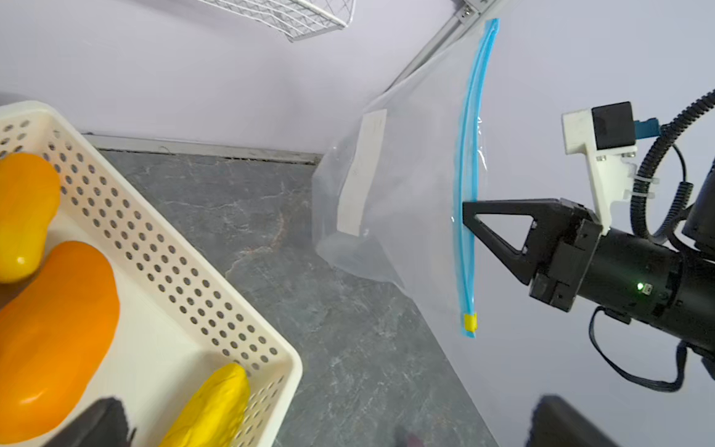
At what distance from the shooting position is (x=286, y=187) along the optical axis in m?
0.696

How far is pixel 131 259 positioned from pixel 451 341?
1.816 ft

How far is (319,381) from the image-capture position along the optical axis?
20.41 inches

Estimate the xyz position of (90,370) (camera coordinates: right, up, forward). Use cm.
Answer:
(-20.0, -10.2, 30.1)

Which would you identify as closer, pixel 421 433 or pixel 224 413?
pixel 224 413

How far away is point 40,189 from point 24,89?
0.138 m

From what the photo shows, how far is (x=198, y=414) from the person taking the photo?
0.350 m

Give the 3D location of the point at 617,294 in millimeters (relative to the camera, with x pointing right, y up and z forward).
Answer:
(172, -43, 301)

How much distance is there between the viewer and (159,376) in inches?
14.98

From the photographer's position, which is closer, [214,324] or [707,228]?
[707,228]

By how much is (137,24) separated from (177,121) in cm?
16.1

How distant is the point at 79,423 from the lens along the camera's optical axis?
8.0 cm

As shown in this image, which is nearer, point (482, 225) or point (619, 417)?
point (482, 225)

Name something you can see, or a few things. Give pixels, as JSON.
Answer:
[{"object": "zip-top bag", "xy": [412, 179]}]

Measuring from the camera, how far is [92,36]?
1.291 feet

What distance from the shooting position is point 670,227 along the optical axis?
294mm

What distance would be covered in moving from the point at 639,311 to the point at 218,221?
0.449 meters

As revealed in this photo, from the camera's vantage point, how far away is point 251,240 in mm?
568
